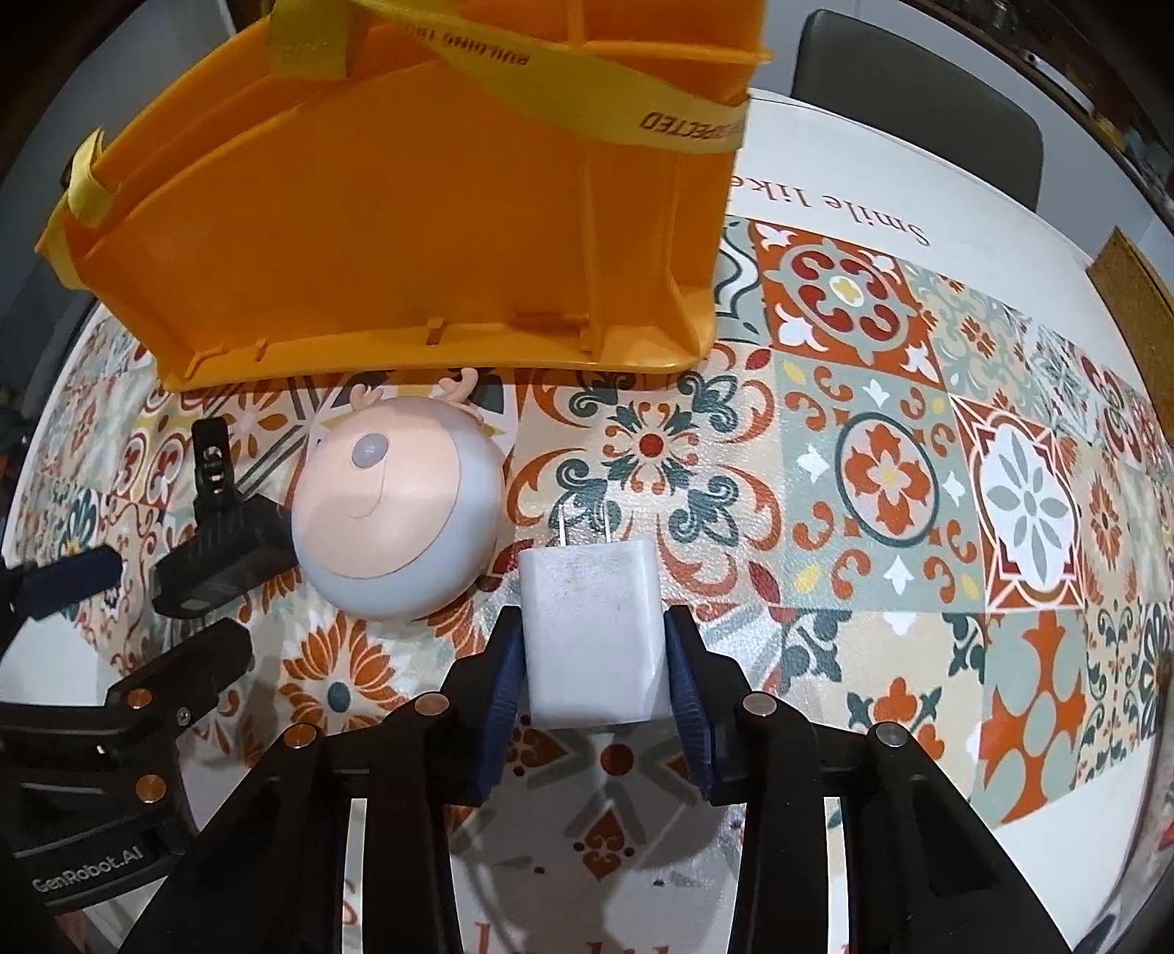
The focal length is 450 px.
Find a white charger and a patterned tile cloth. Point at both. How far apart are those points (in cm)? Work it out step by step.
White charger: at (593, 614), depth: about 11.1 cm
Patterned tile cloth: at (899, 498), depth: about 14.1 cm
Gap across the image: about 11.7 cm
Depth gap = 14.1 - 11.1 = 3.0 cm
Straight-line distance = sqrt(gap across the image^2 + depth gap^2) = sqrt(11.7^2 + 3.0^2) = 12.1 cm
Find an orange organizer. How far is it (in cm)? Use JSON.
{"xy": [373, 183], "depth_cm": 8.6}
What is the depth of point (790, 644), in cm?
12.6
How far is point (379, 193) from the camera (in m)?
0.09
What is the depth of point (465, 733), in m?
0.07
